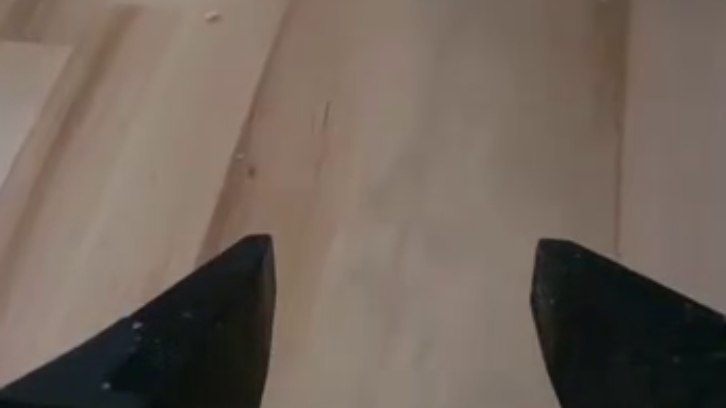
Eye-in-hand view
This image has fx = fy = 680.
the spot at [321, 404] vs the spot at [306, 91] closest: The spot at [321, 404]
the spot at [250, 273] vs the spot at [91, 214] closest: The spot at [250, 273]
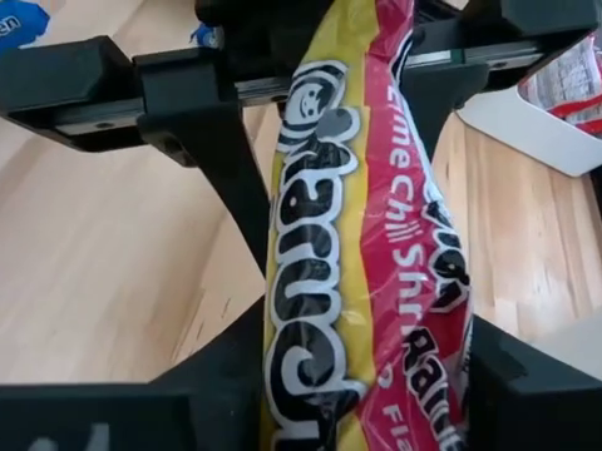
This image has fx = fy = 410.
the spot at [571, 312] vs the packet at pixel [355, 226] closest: The packet at pixel [355, 226]
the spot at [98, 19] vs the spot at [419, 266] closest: The spot at [419, 266]
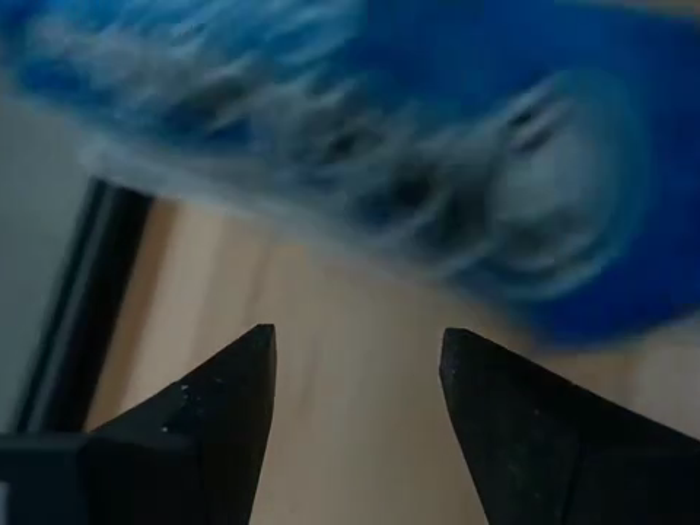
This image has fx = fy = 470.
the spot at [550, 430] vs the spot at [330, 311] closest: The spot at [550, 430]
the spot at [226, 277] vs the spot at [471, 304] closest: The spot at [471, 304]
